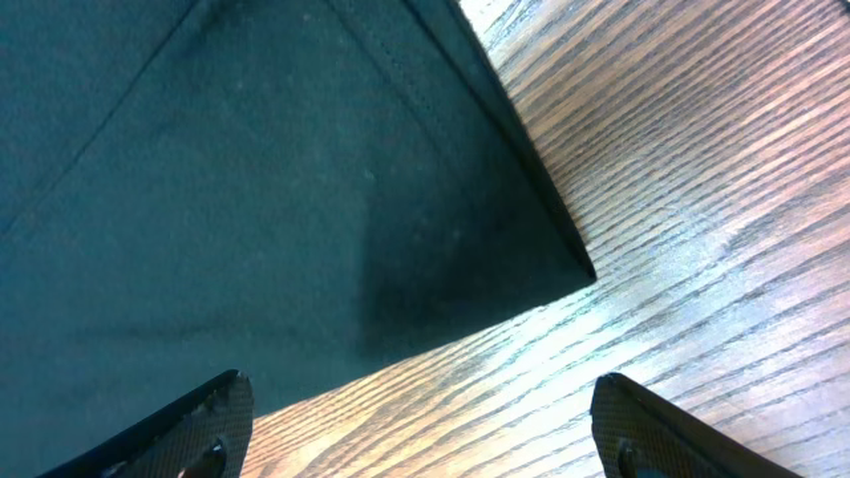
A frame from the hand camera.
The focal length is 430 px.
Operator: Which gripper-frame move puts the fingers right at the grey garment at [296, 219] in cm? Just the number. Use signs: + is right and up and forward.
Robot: -4.6, +1.2, +7.3
